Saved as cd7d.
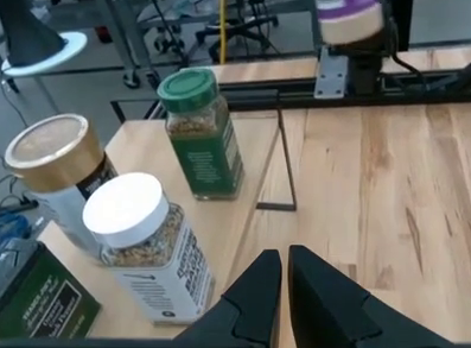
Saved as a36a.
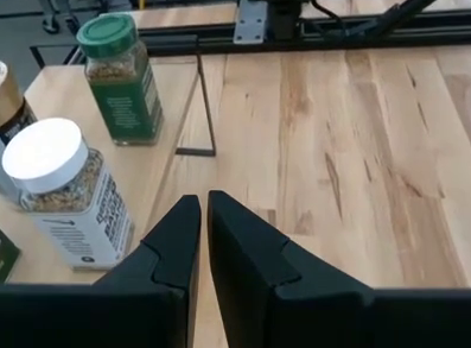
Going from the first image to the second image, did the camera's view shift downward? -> yes
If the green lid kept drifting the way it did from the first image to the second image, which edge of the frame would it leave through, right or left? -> left
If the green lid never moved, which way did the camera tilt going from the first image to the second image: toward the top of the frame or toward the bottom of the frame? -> toward the bottom of the frame
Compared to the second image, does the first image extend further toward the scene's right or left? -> left
